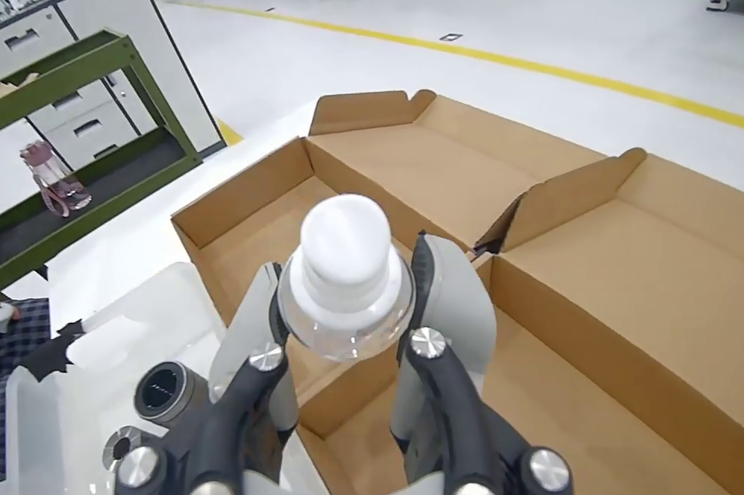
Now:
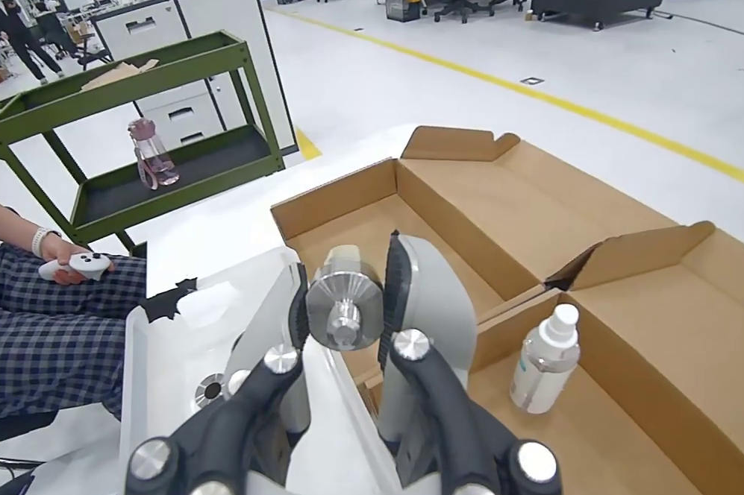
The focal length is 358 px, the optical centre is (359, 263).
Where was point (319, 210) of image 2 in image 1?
[229, 210]
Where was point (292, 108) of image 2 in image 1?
[211, 102]
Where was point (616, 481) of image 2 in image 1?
[583, 451]
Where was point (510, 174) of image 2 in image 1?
[430, 133]
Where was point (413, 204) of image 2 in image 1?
[333, 185]
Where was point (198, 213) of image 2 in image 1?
[100, 237]
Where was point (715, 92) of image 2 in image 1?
[628, 22]
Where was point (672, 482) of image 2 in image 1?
[643, 440]
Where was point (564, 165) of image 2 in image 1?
[485, 115]
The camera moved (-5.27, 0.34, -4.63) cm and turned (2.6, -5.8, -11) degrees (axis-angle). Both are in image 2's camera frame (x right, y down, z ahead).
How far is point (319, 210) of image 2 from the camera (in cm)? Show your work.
Match in image 1: (229, 210)
Lens distortion: small
Corrected for the turn = (229, 210) rotated by (-2.6, 5.8, 11) degrees = (280, 208)
Parallax in x = 280 − 319 = -39 px
Pixels from centre = 280 − 359 = -79 px
Depth = (focal length × move right − pixels from centre × move ahead) / parallax = (358 × (-5.27) − (-79) × (-4.63)) / (-39) = (-1886.66 − 365.77) / (-39) = -2252.43 / (-39) = 57.8 cm
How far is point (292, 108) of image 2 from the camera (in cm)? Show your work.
Match in image 1: (211, 102)
Lens distortion: small
Corrected for the turn = (211, 102) rotated by (-2.6, 5.8, 11) degrees = (284, 105)
Parallax in x = 284 − 292 = -8 px, too small to triangulate
Estimated depth ≈ 265.1 cm
